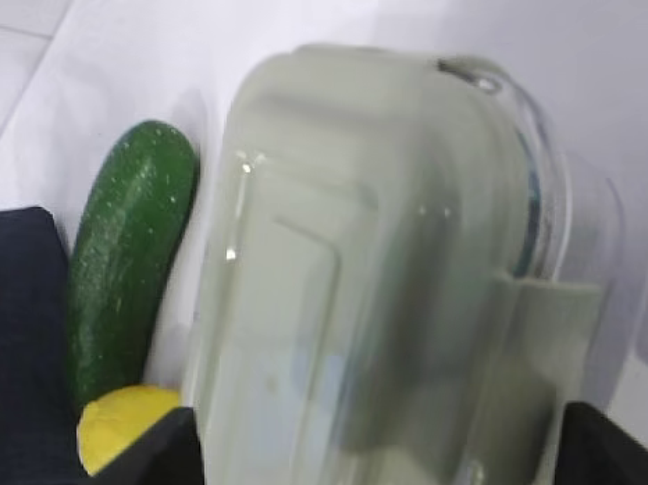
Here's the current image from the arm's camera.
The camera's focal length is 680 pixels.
the cucumber is the destination; in depth from the camera, the lunch box near <378, 280> goes farther
To place the cucumber at the lunch box near <378, 280>, the robot would have to move it horizontally to the right in the image.
